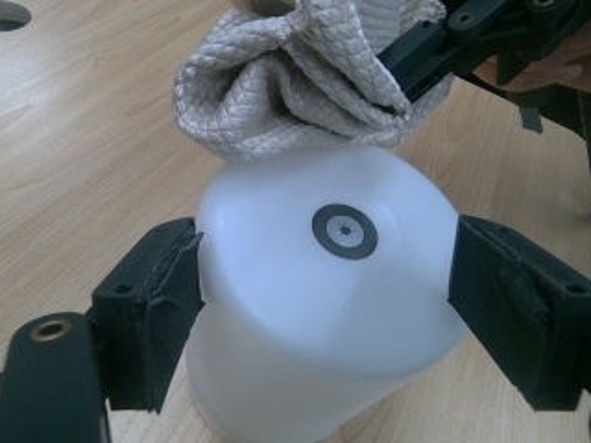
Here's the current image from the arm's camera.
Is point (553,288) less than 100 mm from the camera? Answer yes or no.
yes
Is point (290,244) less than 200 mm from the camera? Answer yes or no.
yes
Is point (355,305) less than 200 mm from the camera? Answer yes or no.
yes
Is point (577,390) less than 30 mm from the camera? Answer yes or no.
no
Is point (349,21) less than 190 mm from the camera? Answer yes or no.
yes
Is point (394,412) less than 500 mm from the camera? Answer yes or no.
yes
